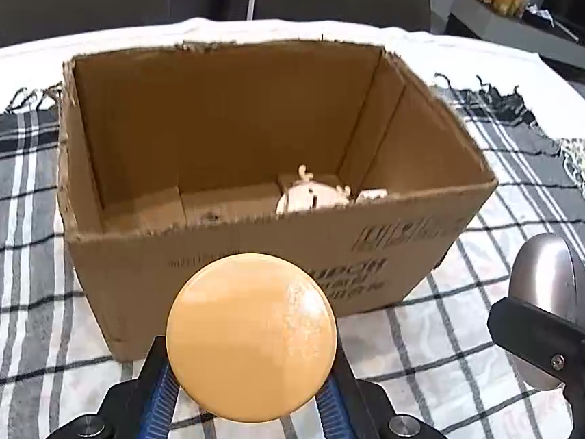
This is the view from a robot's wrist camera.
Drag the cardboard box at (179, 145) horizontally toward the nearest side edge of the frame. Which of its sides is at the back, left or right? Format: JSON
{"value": "right"}
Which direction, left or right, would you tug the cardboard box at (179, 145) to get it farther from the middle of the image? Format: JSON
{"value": "left"}
